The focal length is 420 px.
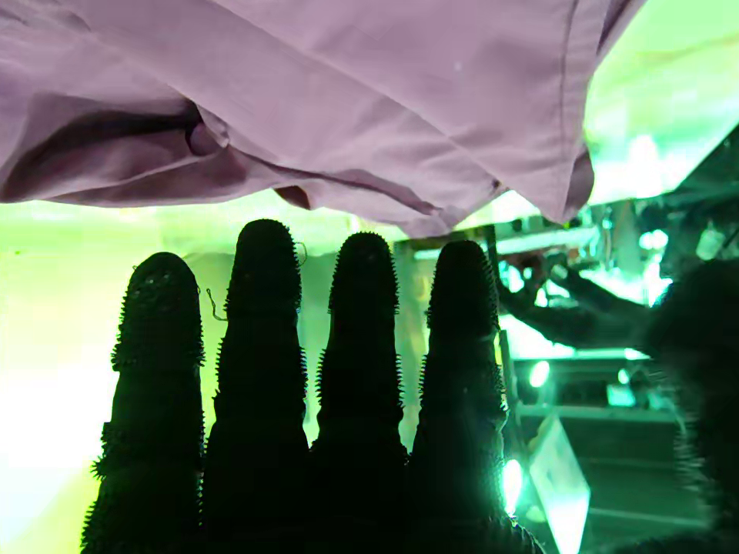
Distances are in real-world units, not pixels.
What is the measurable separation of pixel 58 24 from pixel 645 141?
16.69 inches

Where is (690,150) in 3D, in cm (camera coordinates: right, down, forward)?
(31.5, -12.5, 43.1)

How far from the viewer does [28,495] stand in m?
0.500

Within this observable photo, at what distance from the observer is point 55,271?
1.837 ft

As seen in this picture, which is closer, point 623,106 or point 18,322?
point 623,106

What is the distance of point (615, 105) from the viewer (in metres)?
0.276

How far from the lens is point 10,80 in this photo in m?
0.149

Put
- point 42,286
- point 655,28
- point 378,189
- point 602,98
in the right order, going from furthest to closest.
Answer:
1. point 42,286
2. point 378,189
3. point 602,98
4. point 655,28

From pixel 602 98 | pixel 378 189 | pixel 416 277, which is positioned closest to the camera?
pixel 602 98

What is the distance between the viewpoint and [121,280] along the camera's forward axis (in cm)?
64.1

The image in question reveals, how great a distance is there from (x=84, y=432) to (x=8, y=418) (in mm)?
100

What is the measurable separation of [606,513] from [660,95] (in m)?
4.631

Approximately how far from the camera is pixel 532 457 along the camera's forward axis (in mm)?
1160

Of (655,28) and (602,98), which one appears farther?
(602,98)

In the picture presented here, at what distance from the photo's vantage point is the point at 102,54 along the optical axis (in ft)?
0.470

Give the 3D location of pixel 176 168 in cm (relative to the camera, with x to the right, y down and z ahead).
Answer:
(-10.1, -5.7, 21.6)

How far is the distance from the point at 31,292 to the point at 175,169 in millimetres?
478

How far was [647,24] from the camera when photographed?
0.185 metres

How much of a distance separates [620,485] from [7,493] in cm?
478.0

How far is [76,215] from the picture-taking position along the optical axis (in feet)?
1.221

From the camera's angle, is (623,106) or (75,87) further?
(623,106)

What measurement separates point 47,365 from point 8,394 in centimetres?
5.5

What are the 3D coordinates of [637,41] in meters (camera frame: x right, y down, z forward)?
(0.122, -0.108, 0.198)
